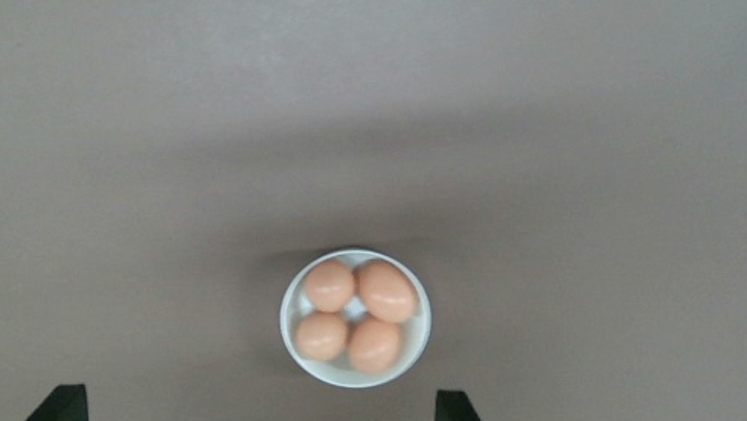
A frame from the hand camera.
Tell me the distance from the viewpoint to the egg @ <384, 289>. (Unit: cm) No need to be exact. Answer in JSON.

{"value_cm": 47}

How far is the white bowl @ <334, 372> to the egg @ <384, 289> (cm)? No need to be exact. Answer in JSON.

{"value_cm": 9}

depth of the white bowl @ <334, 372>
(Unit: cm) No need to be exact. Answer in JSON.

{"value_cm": 49}

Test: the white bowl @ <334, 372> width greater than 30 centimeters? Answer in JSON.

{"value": false}

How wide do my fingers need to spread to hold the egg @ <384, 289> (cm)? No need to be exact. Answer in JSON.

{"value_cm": 5}

